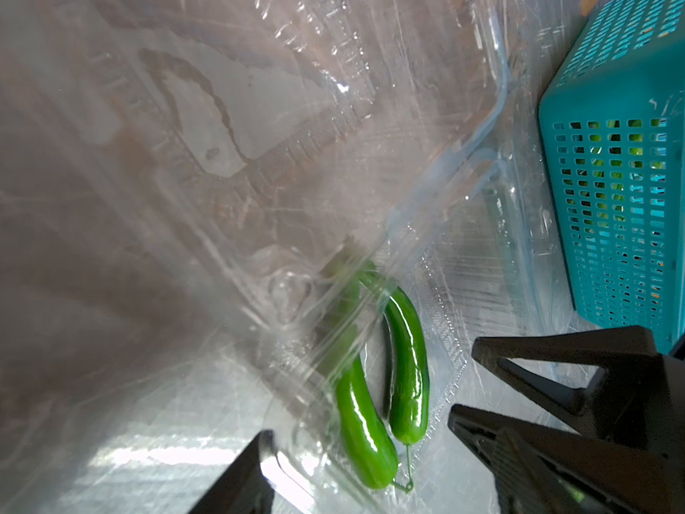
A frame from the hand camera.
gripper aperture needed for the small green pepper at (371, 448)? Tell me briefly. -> Looks like 0.018 metres.
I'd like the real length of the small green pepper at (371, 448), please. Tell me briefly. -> Around 0.056 metres, longest side.
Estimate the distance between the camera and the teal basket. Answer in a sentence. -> That's 0.229 metres.
